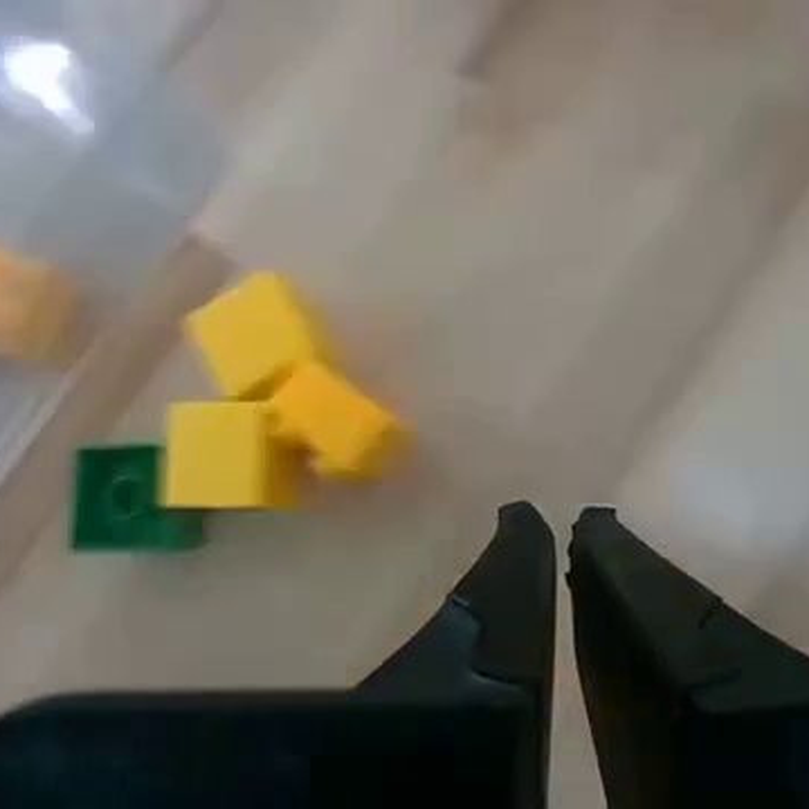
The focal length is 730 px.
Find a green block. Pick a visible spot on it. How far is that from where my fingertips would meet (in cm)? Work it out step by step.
Where the fingertips would meet: pixel (563, 538), depth ≈ 11.0 cm
Green block: pixel (133, 495), depth ≈ 21.6 cm
Ahead = object depth − fingertip depth = 21.6 − 11.0 = 10.6 cm
Right of the fingertips ≈ -11.8 cm
Down from the fingertips ≈ 0.6 cm
Straight-line distance = √(ahead² + right² + down²) = √(10.6² + (-11.8)² + 0.6²) = 15.9 cm
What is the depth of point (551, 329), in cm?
23.0
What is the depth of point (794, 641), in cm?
20.8
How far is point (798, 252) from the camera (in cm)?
22.4
